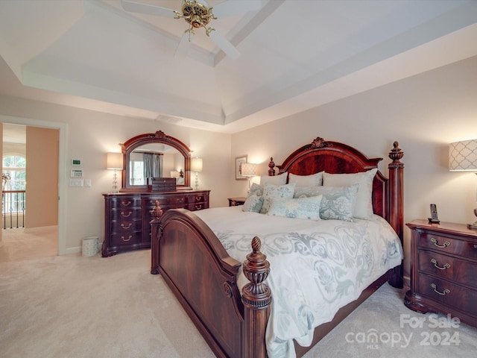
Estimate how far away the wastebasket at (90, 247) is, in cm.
323.2
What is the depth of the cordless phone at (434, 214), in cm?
199.0
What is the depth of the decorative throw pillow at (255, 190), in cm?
319.0
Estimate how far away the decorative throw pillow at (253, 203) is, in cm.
267.0
